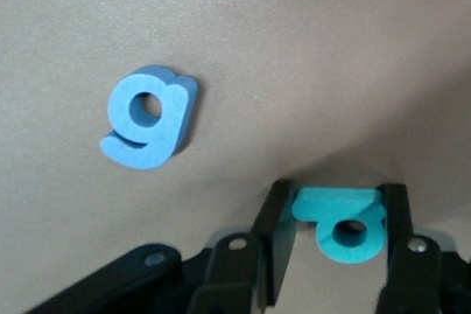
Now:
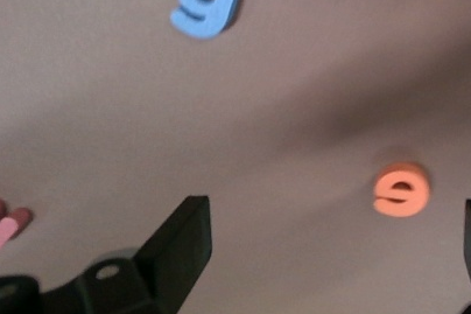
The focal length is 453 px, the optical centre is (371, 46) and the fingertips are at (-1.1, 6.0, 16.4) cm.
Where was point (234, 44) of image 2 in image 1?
[187, 172]
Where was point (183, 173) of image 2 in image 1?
out of view
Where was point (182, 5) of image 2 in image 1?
[115, 130]
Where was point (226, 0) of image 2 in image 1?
[175, 119]
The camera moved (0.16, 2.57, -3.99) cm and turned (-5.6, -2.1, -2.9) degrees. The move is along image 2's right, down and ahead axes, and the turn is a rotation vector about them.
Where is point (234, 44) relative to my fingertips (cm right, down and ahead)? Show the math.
Match in image 1: (187, 172)
Lens distortion: small
With the camera's turn undone = (187, 172) rotated by (5.6, 2.1, 2.9) degrees = (205, 115)
Disparity in y = 115 − 44 = 71 px
Pixels from centre = 115 − 46 = 69 px
Depth = (focal length × move down − pixels from centre × move ahead) / disparity = (453 × 2.57 − 69 × (-3.99)) / 71 = (1164.21 − (-275.31)) / 71 = 1439.52 / 71 = 20.3 cm
Right of the camera = (x − centre x) × depth / focal length = (234 − 371) × 20.3 / 453 = -6.1 cm
Down from the camera = (y − centre y) × depth / focal length = (44 − 46) × 20.3 / 453 = -0.1 cm
From the fingertips = (right, down, depth) − fingertips = (-6.1, -0.1, 20.3) − (-1.1, 6.0, 16.4) = (-5.0, -6.1, 3.9) cm
Between the fingers? no
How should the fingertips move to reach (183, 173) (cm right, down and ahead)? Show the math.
Match in image 1: out of view, so can't triangulate
Depth by eye ≈ 21.9 cm
Right of the camera = (x − centre x) × depth / focal length = (183 − 371) × 21.9 / 453 = -9.1 cm
Down from the camera = (y − centre y) × depth / focal length = (173 − 46) × 21.9 / 453 = 6.1 cm
From the fingertips = (right, down, depth) − fingertips = (-9.1, 6.1, 21.9) − (-1.1, 6.0, 16.4) = (-8.0, 0.1, 5.5) cm
Between the fingers? no
